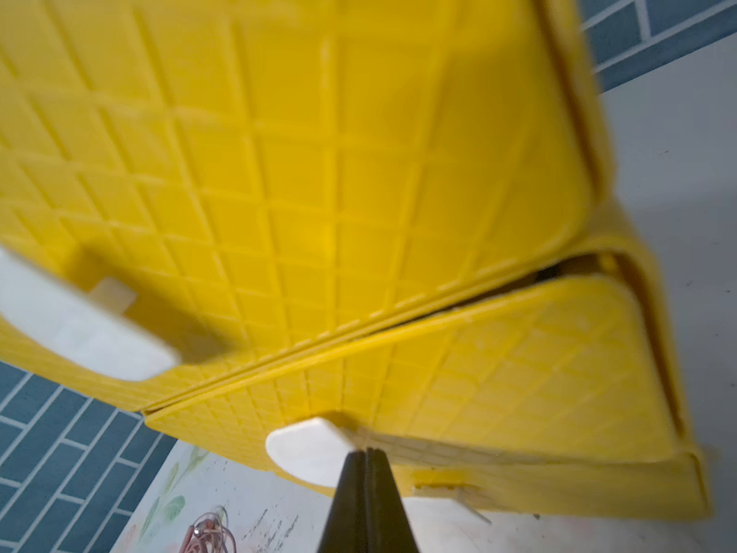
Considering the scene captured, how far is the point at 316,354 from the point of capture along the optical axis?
2.79 inches

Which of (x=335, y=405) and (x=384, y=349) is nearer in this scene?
(x=384, y=349)

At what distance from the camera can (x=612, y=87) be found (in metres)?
0.303

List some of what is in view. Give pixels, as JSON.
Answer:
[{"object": "drawer", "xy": [510, 363]}]

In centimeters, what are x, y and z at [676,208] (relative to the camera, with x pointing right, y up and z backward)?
(18.8, 3.8, -19.8)

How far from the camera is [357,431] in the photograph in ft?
0.323

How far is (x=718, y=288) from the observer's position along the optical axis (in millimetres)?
161

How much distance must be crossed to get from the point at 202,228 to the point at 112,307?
1.25 inches

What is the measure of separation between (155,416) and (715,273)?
27.6 centimetres

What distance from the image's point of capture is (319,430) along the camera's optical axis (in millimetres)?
89

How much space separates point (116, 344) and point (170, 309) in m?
0.012

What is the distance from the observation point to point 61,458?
443 mm

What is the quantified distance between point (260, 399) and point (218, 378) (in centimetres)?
1.4

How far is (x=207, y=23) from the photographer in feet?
0.109

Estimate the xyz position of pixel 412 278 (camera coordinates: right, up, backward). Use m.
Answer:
(0.007, 0.000, -0.049)

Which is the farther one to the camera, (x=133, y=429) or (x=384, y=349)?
(x=133, y=429)

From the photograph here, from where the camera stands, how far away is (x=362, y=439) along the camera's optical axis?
10.3 centimetres

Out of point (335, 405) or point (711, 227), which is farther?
point (711, 227)
